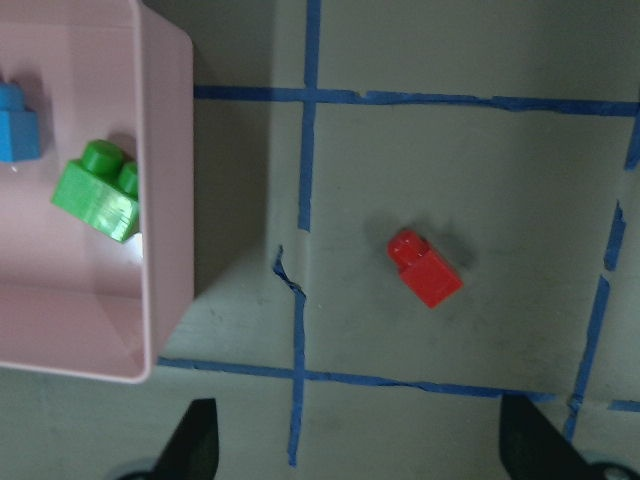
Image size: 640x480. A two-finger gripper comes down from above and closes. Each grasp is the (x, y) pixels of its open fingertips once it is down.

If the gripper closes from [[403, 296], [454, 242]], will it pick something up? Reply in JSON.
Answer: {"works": true}

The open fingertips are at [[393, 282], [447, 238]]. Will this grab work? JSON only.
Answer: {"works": true}

